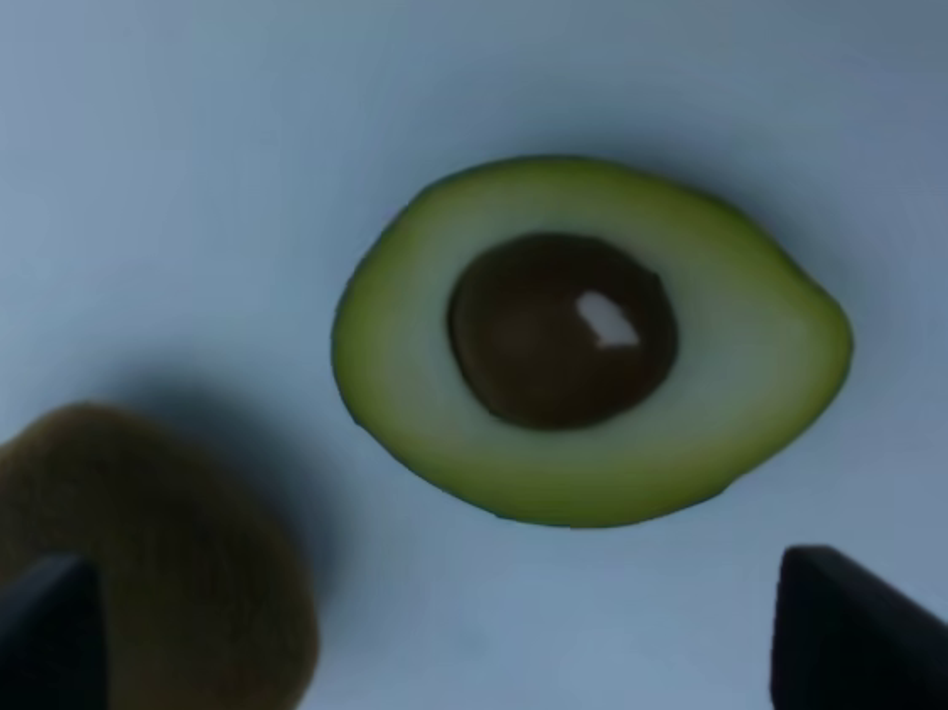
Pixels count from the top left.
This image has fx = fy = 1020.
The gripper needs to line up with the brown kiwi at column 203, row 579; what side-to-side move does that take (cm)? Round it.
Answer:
4 cm left
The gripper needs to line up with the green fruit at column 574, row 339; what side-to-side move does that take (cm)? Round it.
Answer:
3 cm right
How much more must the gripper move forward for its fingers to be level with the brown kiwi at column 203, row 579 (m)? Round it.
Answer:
Approximately 0.07 m
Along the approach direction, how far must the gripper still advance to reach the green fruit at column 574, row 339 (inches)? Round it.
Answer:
Approximately 3 in
